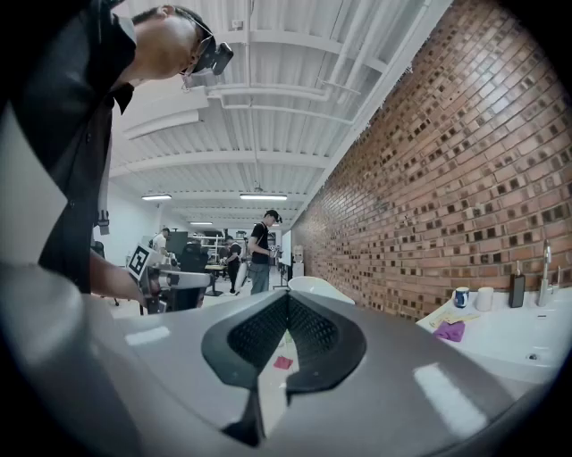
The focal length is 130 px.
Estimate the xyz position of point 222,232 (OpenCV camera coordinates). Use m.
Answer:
(-2.335, 0.287, 4.538)

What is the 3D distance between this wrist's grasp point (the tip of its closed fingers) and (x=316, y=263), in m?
2.865

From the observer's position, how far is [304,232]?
12.999 ft

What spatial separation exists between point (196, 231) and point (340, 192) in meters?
5.233

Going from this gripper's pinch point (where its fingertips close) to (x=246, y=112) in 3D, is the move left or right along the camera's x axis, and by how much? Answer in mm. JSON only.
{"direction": "left", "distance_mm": 584}

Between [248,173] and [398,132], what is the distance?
9.541ft

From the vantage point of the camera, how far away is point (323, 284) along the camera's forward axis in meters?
2.064

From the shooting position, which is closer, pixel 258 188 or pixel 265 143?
pixel 265 143

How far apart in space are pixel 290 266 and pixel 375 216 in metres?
2.546

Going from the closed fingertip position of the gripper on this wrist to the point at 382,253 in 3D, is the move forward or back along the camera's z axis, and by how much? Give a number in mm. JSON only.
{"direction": "forward", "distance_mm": 960}

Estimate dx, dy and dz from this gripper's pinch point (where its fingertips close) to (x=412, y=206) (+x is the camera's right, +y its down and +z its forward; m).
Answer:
(0.903, -0.182, 0.671)

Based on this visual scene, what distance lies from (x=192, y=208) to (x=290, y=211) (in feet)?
11.614

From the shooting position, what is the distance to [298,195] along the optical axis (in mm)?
4129

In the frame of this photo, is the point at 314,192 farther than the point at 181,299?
Yes

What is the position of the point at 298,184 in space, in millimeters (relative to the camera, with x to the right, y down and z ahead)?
(276, -1085, 3568)

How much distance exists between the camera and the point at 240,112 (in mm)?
1519

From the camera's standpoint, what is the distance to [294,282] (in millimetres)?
2297

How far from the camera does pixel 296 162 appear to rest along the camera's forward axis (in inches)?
94.66

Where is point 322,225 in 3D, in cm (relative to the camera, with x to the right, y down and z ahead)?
(65.4, 1.8, 260.4)

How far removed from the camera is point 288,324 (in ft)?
0.315

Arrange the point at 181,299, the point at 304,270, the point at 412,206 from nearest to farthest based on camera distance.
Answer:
the point at 181,299, the point at 412,206, the point at 304,270

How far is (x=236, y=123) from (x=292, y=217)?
3434 millimetres

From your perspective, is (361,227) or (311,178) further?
(311,178)

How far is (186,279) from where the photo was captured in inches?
7.81

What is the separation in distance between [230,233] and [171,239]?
195.8 centimetres

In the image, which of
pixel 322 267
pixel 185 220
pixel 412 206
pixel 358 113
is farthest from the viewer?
pixel 185 220

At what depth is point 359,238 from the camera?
1431mm
